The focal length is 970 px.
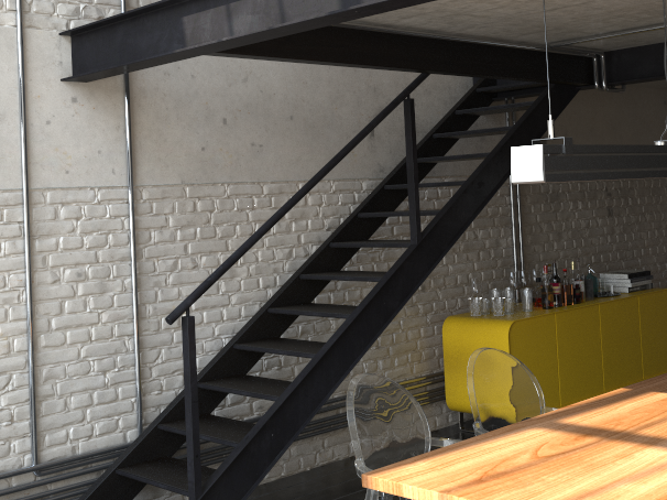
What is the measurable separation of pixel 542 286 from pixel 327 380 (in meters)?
2.47

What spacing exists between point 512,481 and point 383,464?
709 millimetres

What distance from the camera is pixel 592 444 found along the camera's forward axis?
3.36m

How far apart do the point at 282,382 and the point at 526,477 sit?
2.15 meters

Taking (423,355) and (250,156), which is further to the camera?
(423,355)

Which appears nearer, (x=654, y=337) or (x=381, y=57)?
(x=381, y=57)

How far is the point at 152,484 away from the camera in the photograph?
459 centimetres

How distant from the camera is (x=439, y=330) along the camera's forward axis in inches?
267

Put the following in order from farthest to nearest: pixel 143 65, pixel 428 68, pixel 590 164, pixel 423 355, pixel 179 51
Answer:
pixel 423 355 → pixel 428 68 → pixel 143 65 → pixel 179 51 → pixel 590 164

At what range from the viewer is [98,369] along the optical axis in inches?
197

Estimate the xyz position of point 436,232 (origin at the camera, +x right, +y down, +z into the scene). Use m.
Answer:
(0.57, -0.10, 5.37)

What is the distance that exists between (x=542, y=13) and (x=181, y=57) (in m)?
1.82

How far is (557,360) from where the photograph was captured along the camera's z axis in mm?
6630

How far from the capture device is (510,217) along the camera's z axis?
24.1 feet

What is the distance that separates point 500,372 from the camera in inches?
163

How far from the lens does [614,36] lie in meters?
5.39

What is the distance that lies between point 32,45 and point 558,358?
3.95m

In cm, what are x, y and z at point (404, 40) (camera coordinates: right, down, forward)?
(37, -110, 502)

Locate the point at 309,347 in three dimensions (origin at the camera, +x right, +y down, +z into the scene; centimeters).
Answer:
(-12, 49, 504)

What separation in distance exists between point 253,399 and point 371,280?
1.07 m

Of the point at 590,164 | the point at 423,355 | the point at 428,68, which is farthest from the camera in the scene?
the point at 423,355

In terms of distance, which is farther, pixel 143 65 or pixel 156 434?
pixel 156 434

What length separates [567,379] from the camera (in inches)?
264
